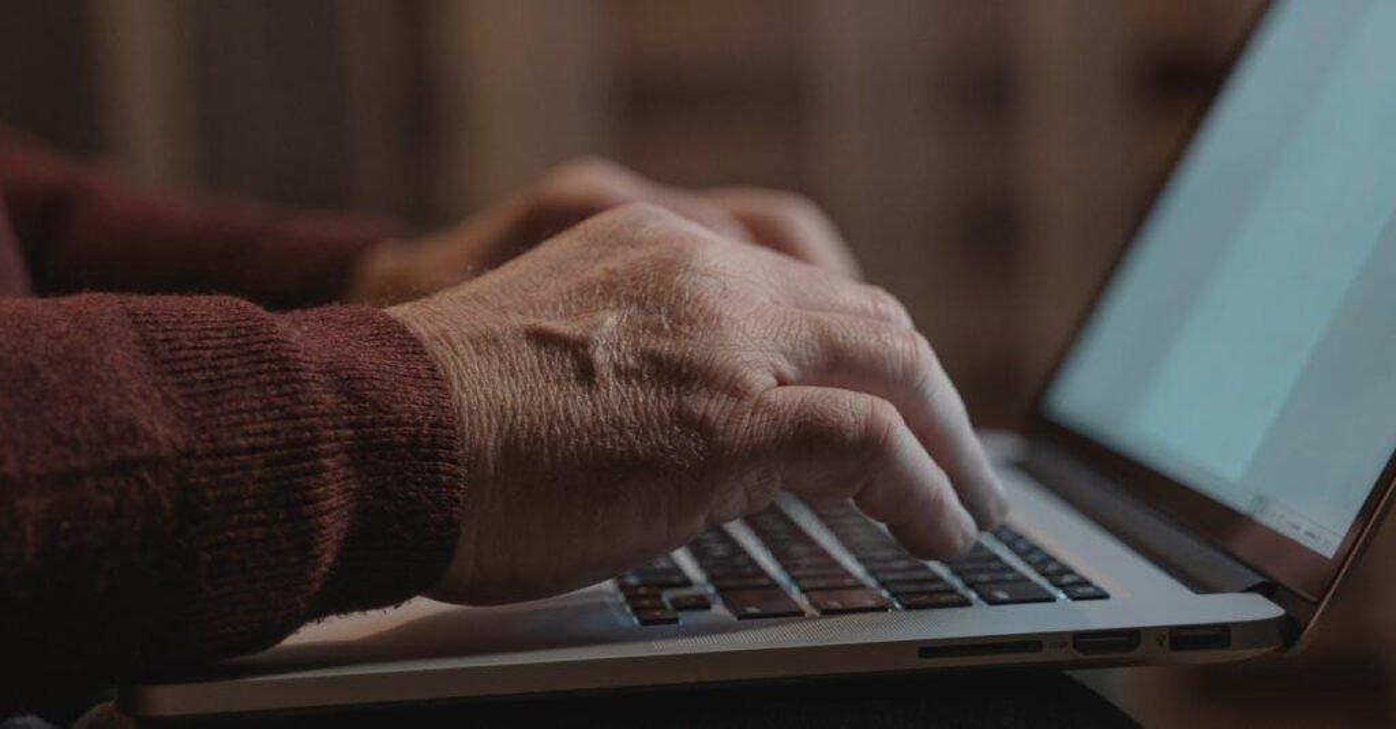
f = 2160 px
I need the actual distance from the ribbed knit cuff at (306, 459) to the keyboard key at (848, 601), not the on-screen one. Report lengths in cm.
11.4 centimetres.
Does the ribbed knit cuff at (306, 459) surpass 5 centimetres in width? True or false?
True.
